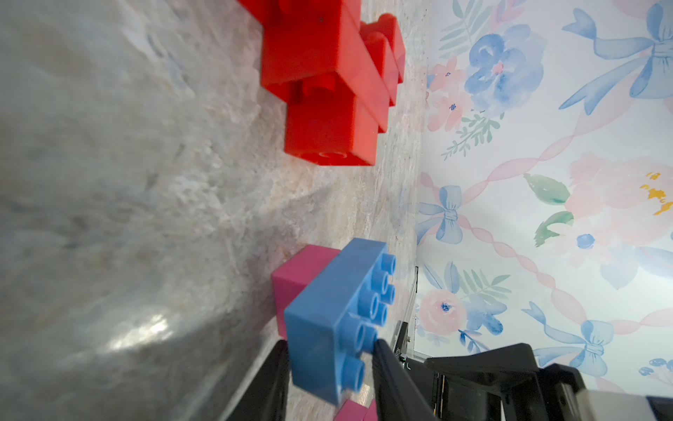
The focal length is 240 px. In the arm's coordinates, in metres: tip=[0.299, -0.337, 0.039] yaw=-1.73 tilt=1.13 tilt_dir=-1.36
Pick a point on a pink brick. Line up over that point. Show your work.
Pink brick: pixel (294, 276)
Spot straight below the gripper: (283, 330)
Error right in the image: about -0.003 m
Error up in the image: about 0.027 m
Image right, in the arm's axes = (cos(yaw), sin(yaw)) = (cos(-1.73), sin(-1.73)) = (-0.159, -0.987)
Image up, in the arm's axes = (-sin(yaw), cos(yaw)) = (0.987, -0.159)
Move = error right * image right + error up * image up = -0.003 * (-0.159, -0.987) + 0.027 * (0.987, -0.159) = (0.027, -0.001) m
Target = tip + move = (0.299, -0.337) + (0.027, -0.001) = (0.326, -0.338) m
Length of the move = sqrt(0.027^2 + (-0.001)^2) = 0.027 m
Lined up already (within 0.02 m)? 0.027 >= 0.02, so no
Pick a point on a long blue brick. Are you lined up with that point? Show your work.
Long blue brick: pixel (328, 321)
Spot straight below the gripper: (283, 330)
Error right in the image: about -0.018 m (measured in the arm's xy plane; from this camera angle, the point appears right of the landing spot)
Error up in the image: about 0.022 m
Image right, in the arm's axes = (cos(yaw), sin(yaw)) = (cos(-1.73), sin(-1.73)) = (-0.159, -0.987)
Image up, in the arm's axes = (-sin(yaw), cos(yaw)) = (0.987, -0.159)
Move = error right * image right + error up * image up = -0.018 * (-0.159, -0.987) + 0.022 * (0.987, -0.159) = (0.025, 0.014) m
Target = tip + move = (0.299, -0.337) + (0.025, 0.014) = (0.324, -0.323) m
Length of the move = sqrt(0.025^2 + 0.014^2) = 0.029 m
Lined up (within 0.02 m)? 0.029 >= 0.02, so no
